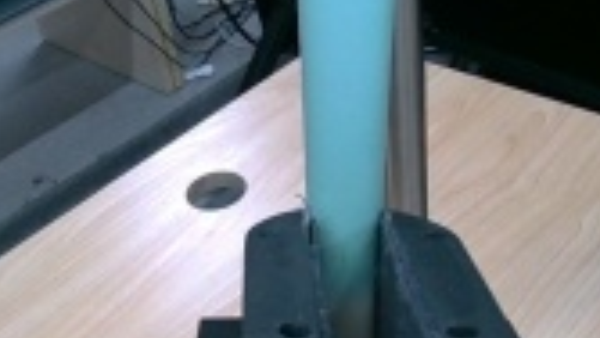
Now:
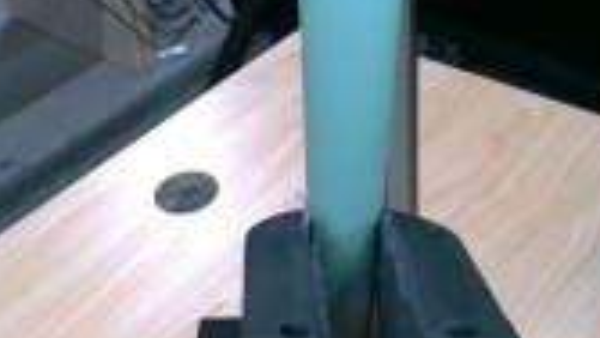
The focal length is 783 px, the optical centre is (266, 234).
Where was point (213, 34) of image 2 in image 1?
[239, 55]
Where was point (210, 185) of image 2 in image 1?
[238, 184]
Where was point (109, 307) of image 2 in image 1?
[144, 294]
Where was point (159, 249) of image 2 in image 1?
[191, 242]
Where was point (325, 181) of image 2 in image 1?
moved
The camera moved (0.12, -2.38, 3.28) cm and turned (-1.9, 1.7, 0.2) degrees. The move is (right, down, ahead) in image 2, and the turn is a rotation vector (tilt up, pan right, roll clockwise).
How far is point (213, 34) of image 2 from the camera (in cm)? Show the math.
Match in image 1: (239, 55)
Lens distortion: small
Corrected for the turn = (239, 55) rotated by (1.9, -1.7, -0.2) degrees = (215, 27)
Shift in y = 27 - 34 = -7 px, too small to triangulate
Depth by eye ≈ 192.0 cm
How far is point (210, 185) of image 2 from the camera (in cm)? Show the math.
Match in image 1: (238, 184)
Lens distortion: small
Corrected for the turn = (238, 184) rotated by (1.9, -1.7, -0.2) degrees = (214, 158)
Shift in y = 158 - 185 = -27 px
Pixels from centre = 158 - 234 = -76 px
Depth = (focal length × move down - pixels from centre × move ahead) / shift = (783 × (-2.38) - (-76) × 3.28) / (-27) = (-1863.54 - (-249.28)) / (-27) = -1614.26 / (-27) = 59.8 cm
